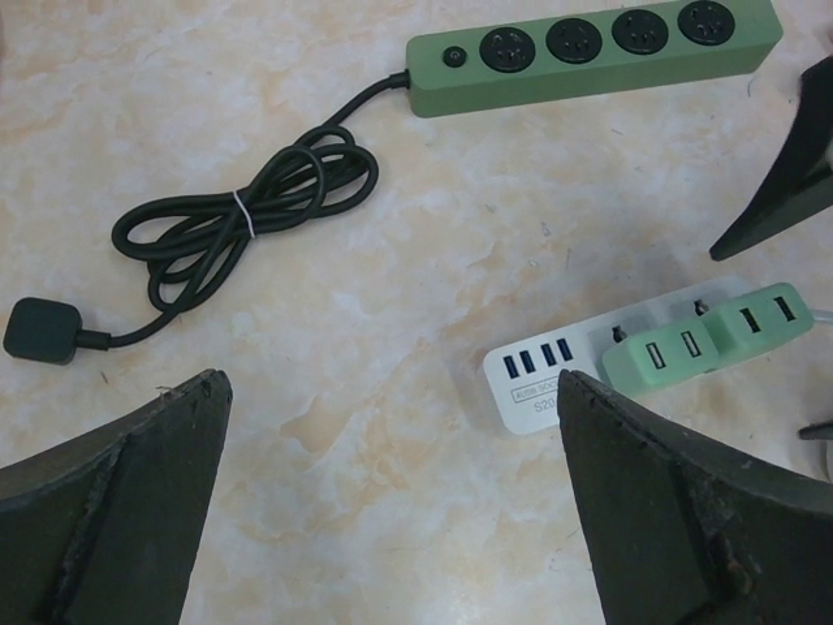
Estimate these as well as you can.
Prompt: Which side of the green power strip at (660, 357), right or left, should a spoon go if it must sit between the green power strip at (660, 357) and the white power strip at (522, 365) in the picture?
Response: Left.

Prompt: Pushed sideways the short way to the frame's border, which border does the green socket strip at (672, 42) hit, right or left?
Response: Right.

Prompt: If you slide a sheet of paper up over the printed photo from its bottom edge, which of the green power strip at (660, 357) or the green socket strip at (672, 42) gets hidden first?
Response: The green power strip.

Prompt: If the green socket strip at (672, 42) were shoved straight toward the white power strip at (522, 365), which way would it slide in the camera's view, left or right?
Response: Left.

